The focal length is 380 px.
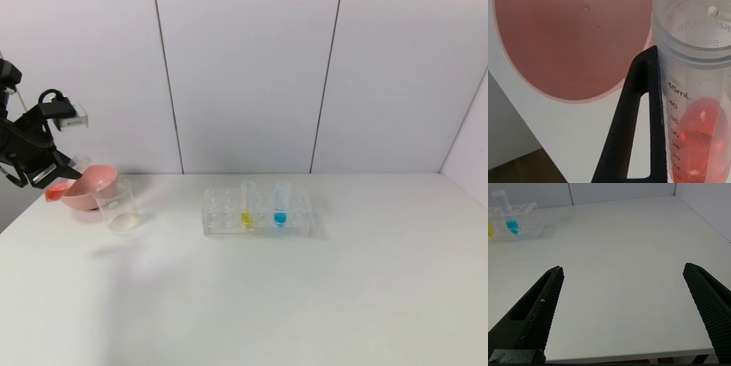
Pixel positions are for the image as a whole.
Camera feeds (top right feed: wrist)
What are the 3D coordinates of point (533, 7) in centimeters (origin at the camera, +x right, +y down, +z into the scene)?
(-6.4, -7.3, 34.0)

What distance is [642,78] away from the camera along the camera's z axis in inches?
4.71

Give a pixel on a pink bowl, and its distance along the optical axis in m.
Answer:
(571,1), 0.351 m

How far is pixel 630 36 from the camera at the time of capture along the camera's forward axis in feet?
1.094

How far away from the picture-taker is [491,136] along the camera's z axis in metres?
0.772

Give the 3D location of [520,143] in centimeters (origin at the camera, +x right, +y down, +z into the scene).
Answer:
(-19.6, 11.5, 91.1)

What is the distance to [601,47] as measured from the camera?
348mm

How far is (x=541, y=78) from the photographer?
0.318m

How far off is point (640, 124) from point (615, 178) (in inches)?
10.89

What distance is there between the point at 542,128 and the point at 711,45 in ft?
1.141

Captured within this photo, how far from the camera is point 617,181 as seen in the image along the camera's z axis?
8.2 centimetres

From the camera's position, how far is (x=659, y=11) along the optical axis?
10.6 cm

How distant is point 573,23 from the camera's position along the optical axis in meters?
0.355
